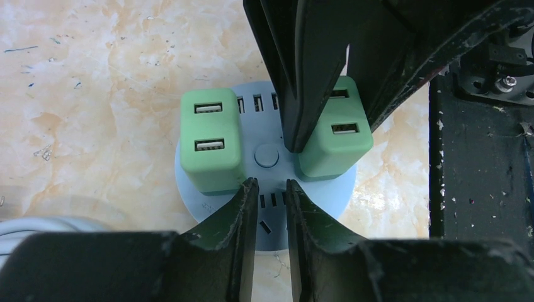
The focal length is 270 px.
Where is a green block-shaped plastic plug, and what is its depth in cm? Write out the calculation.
Pixel: (340, 141)
Edge pixels: (317, 124), (367, 150)
Span in pixels = √((367 - 317)² + (150 - 124)²) = 56 px
True span ≈ 2.4 cm
Depth = focal length · true span / span in pixels = 270 · 2.4 / 56 = 11.6 cm
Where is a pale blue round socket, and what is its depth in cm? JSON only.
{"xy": [329, 192], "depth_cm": 15.6}
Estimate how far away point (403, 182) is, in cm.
19.1
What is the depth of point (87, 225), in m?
0.149
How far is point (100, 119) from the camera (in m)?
0.197
